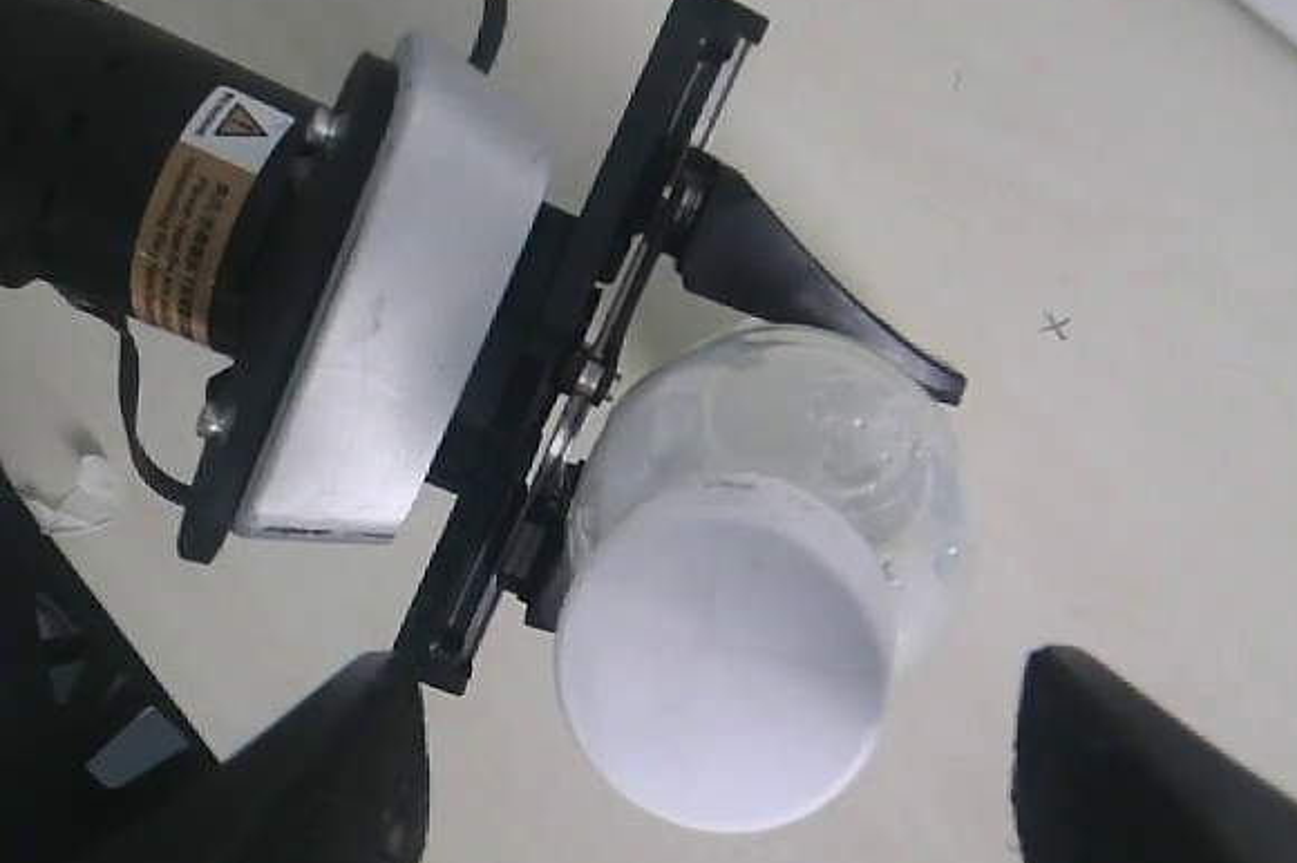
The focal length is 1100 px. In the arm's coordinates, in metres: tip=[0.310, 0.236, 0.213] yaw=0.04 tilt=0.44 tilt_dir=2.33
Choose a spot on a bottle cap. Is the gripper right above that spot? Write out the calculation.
Bottle cap: pixel (721, 656)
Where the gripper would land: (740, 718)
Error right in the picture ≈ -0.002 m
Error up in the picture ≈ 0.007 m
Picture right, in the arm's axes = (cos(yaw), sin(yaw)) = (cos(0.04), sin(0.04)) = (0.999, 0.040)
Picture up, in the arm's axes = (-sin(yaw), cos(yaw)) = (-0.040, 0.999)
Move = error right × picture right + error up × picture up = -0.002 × (0.999, 0.040) + 0.007 × (-0.040, 0.999) = (-0.002, 0.007) m
Goal = tip + move = (0.310, 0.236) + (-0.002, 0.007) = (0.308, 0.243) m
Length of the move = √((-0.002)² + 0.007²) = 0.007 m
Lined up (within 0.02 m)? 0.007 < 0.02, so yes
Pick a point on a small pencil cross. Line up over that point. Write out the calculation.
Small pencil cross: pixel (1058, 329)
Where the gripper would land: (740, 718)
Error right in the picture ≈ 0.039 m
Error up in the picture ≈ 0.058 m
Picture right, in the arm's axes = (cos(yaw), sin(yaw)) = (cos(0.04), sin(0.04)) = (0.999, 0.040)
Picture up, in the arm's axes = (-sin(yaw), cos(yaw)) = (-0.040, 0.999)
Move = error right × picture right + error up × picture up = 0.039 × (0.999, 0.040) + 0.058 × (-0.040, 0.999) = (0.037, 0.060) m
Goal = tip + move = (0.310, 0.236) + (0.037, 0.060) = (0.347, 0.296) m
Length of the move = √(0.037² + 0.060²) = 0.070 m
Lined up to begin with (within 0.02 m)? 0.070 ≥ 0.02, so no
